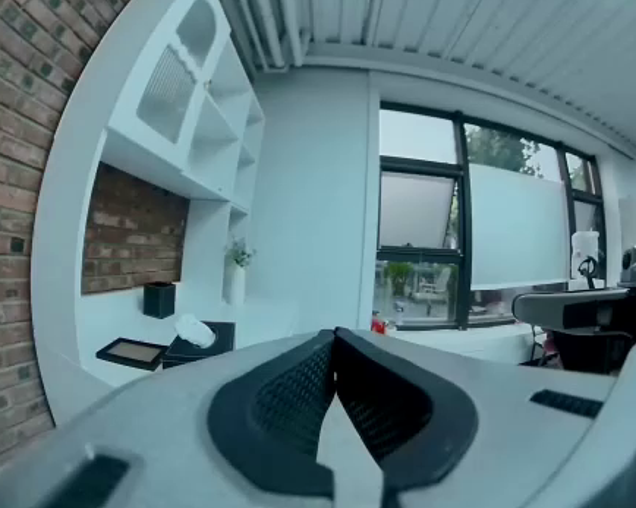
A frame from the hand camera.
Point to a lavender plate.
not in the image
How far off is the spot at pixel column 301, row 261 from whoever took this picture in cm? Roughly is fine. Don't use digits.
one hundred fifty-six centimetres
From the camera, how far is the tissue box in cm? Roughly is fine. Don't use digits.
forty centimetres
